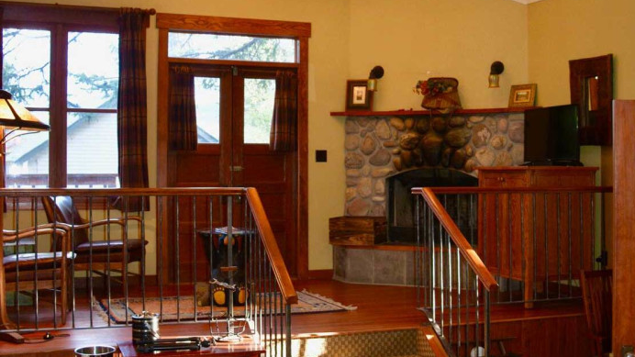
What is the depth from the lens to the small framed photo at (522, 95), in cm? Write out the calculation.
Opposite edges: (509, 96), (536, 96)
Physical size parallel to the image plane ≈ 26.0 cm
Size in the image = 536 - 509 = 27 px
Focal length ≈ 840 px
Distance = focal length * physical size / size in the image = 840 * 26.0 / 27 = 808.9 cm
